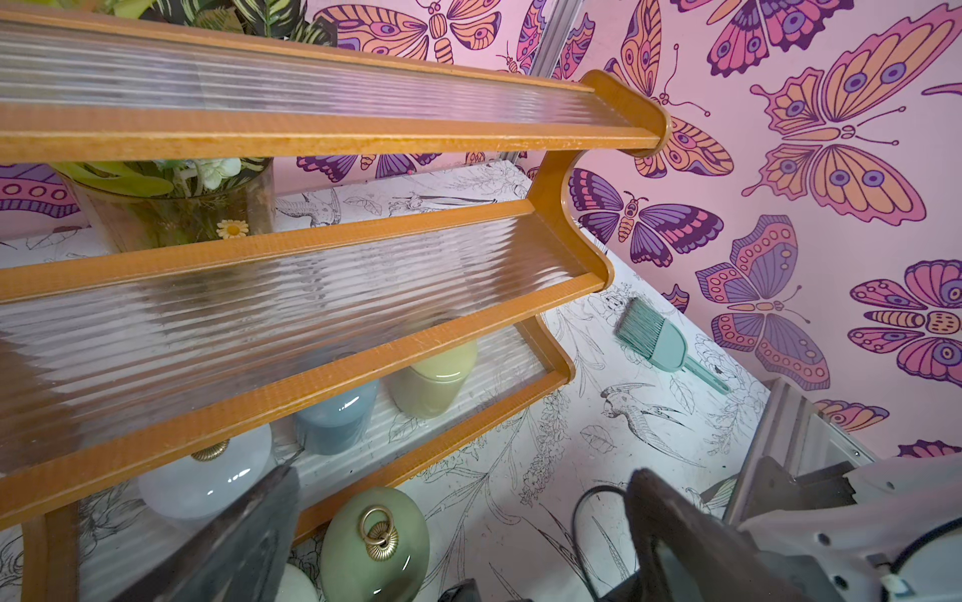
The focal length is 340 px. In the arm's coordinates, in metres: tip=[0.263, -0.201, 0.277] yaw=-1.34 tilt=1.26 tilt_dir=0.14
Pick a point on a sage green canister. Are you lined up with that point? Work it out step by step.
Sage green canister: at (376, 550)
Where the gripper would land if lowered straight down: (388, 580)
Offset right in the image ≈ -0.011 m
Offset up in the image ≈ 0.014 m
Image right, in the arm's axes = (cos(yaw), sin(yaw)) = (cos(-1.34), sin(-1.34)) = (0.229, -0.973)
Image up, in the arm's axes = (-sin(yaw), cos(yaw)) = (0.973, 0.229)
Move = offset right × image right + offset up × image up = -0.011 × (0.229, -0.973) + 0.014 × (0.973, 0.229) = (0.011, 0.014) m
New position = tip + move = (0.263, -0.201) + (0.011, 0.014) = (0.274, -0.187) m
Distance to move = √(0.011² + 0.014²) = 0.018 m
Lined up (within 0.02 m)? 0.018 < 0.02, so yes
